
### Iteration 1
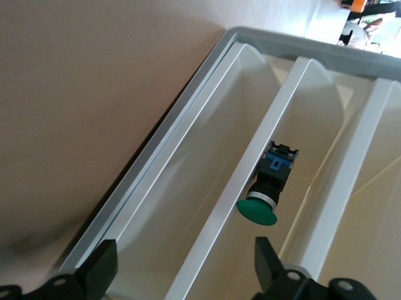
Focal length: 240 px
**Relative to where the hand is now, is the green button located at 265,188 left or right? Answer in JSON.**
{"estimate": "right"}


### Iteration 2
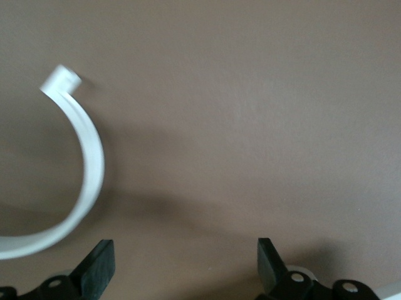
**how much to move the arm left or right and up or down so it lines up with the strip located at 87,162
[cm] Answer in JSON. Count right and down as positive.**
{"right_cm": -8.8, "down_cm": -5.0}

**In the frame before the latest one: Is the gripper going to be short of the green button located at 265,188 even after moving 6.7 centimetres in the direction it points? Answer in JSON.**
{"estimate": false}

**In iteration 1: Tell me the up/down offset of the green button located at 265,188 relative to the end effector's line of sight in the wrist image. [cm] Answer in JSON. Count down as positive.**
{"down_cm": -3.2}

